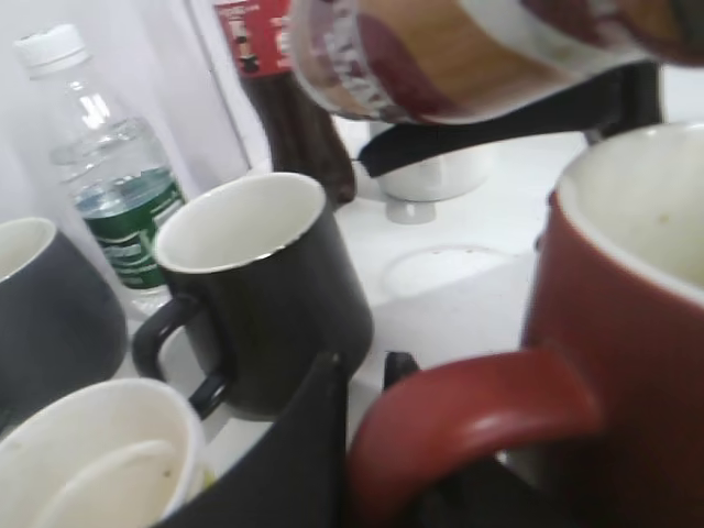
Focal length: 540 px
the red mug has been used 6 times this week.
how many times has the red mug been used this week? 6 times
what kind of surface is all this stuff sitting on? the things are sitting on a smooth white surface.
Which is the far one, the cola bottle at pixel 289,111 or point 151,513? Of the cola bottle at pixel 289,111 and point 151,513, the one sitting further away is the cola bottle at pixel 289,111.
Estimate the camera's range to point 428,461. Point 428,461 has a depth from the camera of 6.6 centimetres.
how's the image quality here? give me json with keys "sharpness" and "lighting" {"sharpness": "somewhat blurry", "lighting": "bright"}
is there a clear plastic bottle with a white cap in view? yes, there's a clear plastic bottle with a white cap on the left.
Where along the depth axis is the black mug at pixel 271,292, counting from the camera? Seen from the camera, the black mug at pixel 271,292 lies at a depth of 18.8 centimetres.
Based on this photo, what's the distance between the black mug at pixel 271,292 and point 253,152? The Euclidean distance from the black mug at pixel 271,292 to point 253,152 measures 22.4 centimetres.
